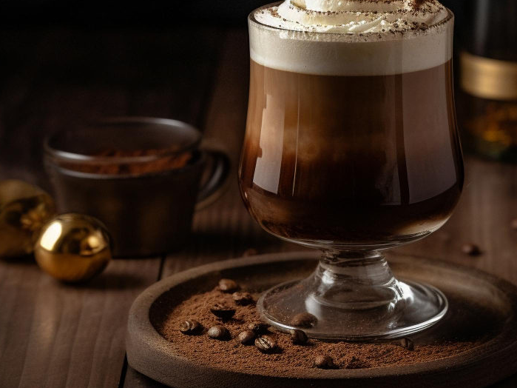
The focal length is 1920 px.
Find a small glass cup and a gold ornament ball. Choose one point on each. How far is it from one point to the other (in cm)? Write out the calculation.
Small glass cup: pixel (352, 170), depth ≈ 76.7 cm
Gold ornament ball: pixel (73, 247), depth ≈ 85.5 cm
Gap across the image ≈ 13.0 cm
Depth gap = 85.5 - 76.7 = 8.8 cm
Total distance = √(gap across the image² + depth gap²) = √(13.0² + 8.8²) = 15.7 cm
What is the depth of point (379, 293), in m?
0.81
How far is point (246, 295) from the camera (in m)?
0.82
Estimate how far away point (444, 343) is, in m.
0.78
